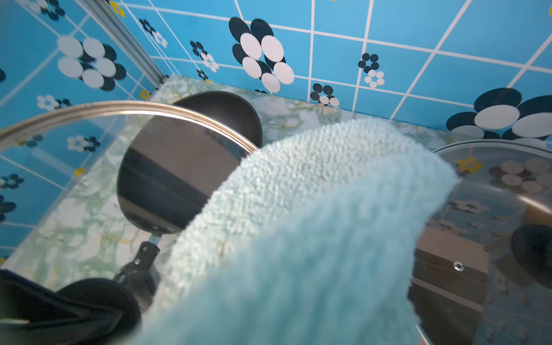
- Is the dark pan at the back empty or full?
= It looks empty.
- The frying pan near x=220, y=110 is how far from the camera? Report lengths in m. Digits only.
= 0.484
- For this image, determine the depth of pixel x=224, y=54. Report lengths in m. Digits only.
= 0.498
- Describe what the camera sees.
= A light teal fuzzy cloth in the foreground, with a dark pan and glass lids on a marbled green-white counter against blue floral tiles.
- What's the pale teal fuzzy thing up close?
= a terry-style cloth
